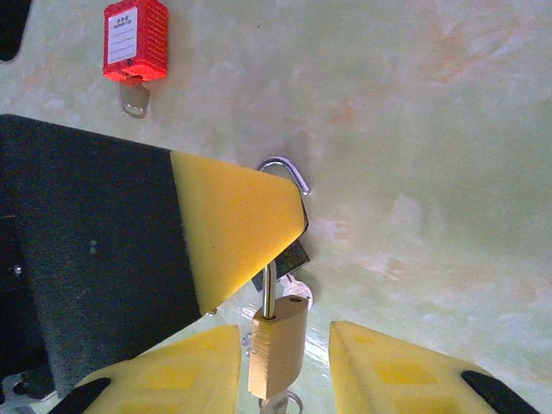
(1) If you measured from the camera, would the padlock near (278, 345) or point (448, 141) be closer?
Solution: The padlock near (278, 345).
(2) Figure out the depth difference between point (510, 300) and the closer point (46, 200)
Solution: Roughly 68mm.
(3) What distance is point (96, 330) from the camera at?
Solution: Roughly 68mm.
(4) Compare the depth of point (349, 299) and point (55, 268). Which is farther?
Solution: Point (349, 299).
(5) Determine whether point (17, 266) is positioned at a distance of less than 150mm from the camera.
Solution: Yes.
